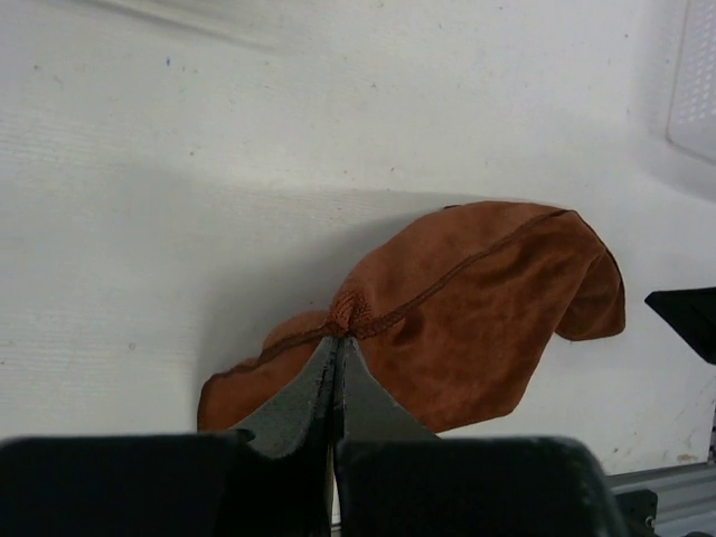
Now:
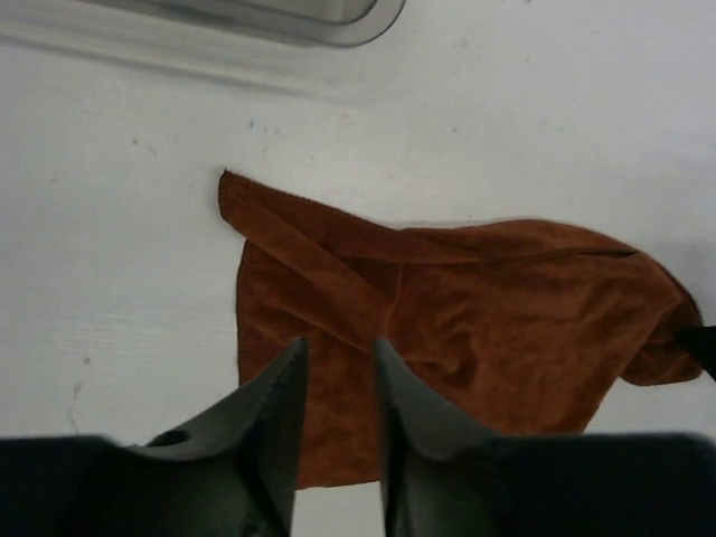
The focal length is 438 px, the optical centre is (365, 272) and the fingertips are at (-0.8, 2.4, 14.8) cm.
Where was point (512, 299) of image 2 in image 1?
[455, 260]
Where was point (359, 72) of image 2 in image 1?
[280, 19]
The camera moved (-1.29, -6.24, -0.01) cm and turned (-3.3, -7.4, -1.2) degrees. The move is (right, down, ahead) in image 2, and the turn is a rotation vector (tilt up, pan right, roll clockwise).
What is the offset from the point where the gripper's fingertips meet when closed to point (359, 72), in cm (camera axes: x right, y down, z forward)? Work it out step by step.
Match in image 1: (280, 19)
Lens distortion: small
With the camera's turn undone = (280, 19) rotated by (3.3, 7.4, 1.2) degrees = (341, -13)
Disparity in y = -13 - 72 = -85 px
Pixels from centre = -13 - 272 = -285 px
Depth = (focal length * move down - pixels from centre * move ahead) / disparity = (438 * (-6.24) - (-285) * (-0.01)) / (-85) = (-2733.12 - 2.85) / (-85) = -2735.97 / (-85) = 32.2 cm
Right of the camera = (x - centre x) * depth / focal length = (359 - 365) * 32.2 / 438 = -0.4 cm
Down from the camera = (y - centre y) * depth / focal length = (72 - 272) * 32.2 / 438 = -14.7 cm
Offset = (right, down, depth) - fingertips = (-0.4, -14.7, 32.2) - (-0.8, 2.4, 14.8) = (0.4, -17.1, 17.4) cm
Would the fingertips close on that exact spot? no
